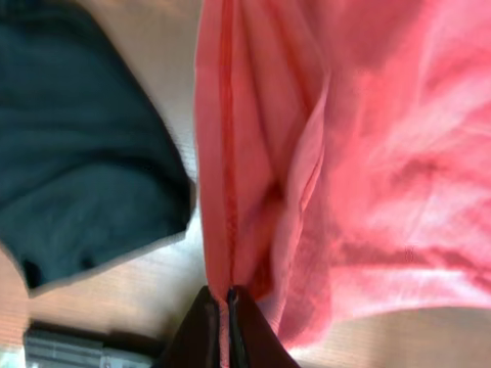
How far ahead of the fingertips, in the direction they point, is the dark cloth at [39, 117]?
25.1 cm.

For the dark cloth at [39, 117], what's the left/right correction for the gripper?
Left by 18.2 cm.

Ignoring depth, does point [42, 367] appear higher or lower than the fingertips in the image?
Lower.

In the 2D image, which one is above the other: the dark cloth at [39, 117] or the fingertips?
The dark cloth at [39, 117].

